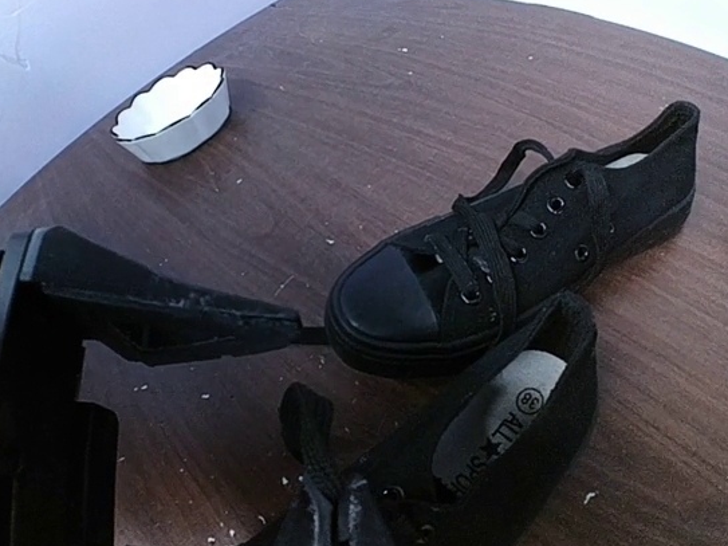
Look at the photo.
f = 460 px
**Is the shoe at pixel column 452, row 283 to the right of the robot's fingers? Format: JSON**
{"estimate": true}

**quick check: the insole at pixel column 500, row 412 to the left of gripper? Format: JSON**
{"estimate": false}

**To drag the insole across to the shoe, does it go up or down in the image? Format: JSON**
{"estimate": "up"}

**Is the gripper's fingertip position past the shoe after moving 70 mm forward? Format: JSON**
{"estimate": false}

